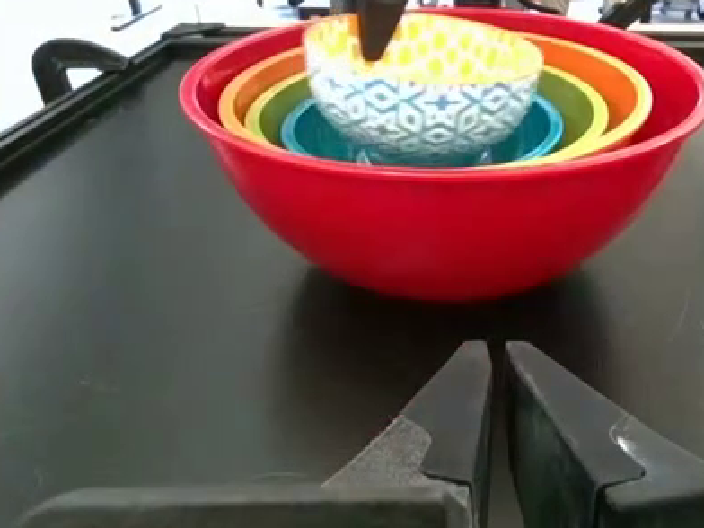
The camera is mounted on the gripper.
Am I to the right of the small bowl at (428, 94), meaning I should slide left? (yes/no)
yes
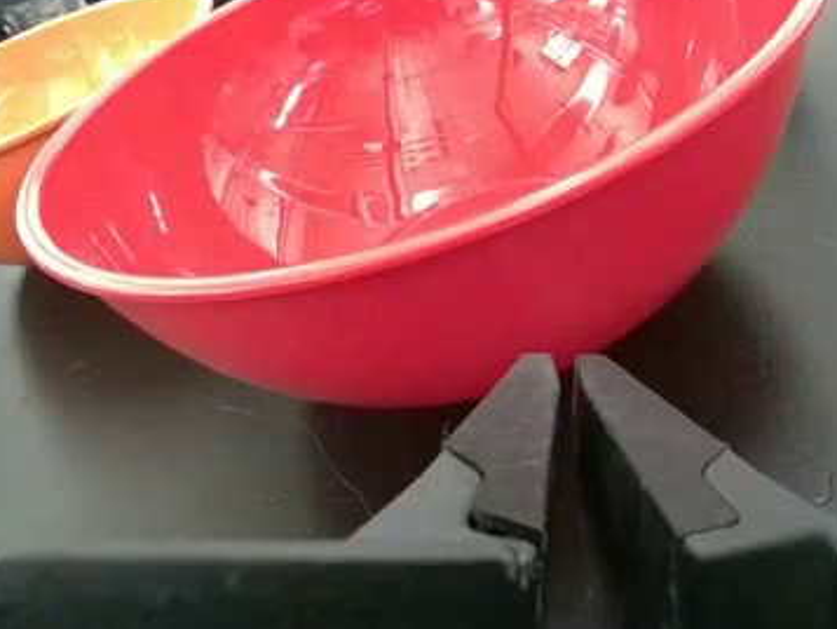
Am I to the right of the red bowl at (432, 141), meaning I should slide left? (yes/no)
yes
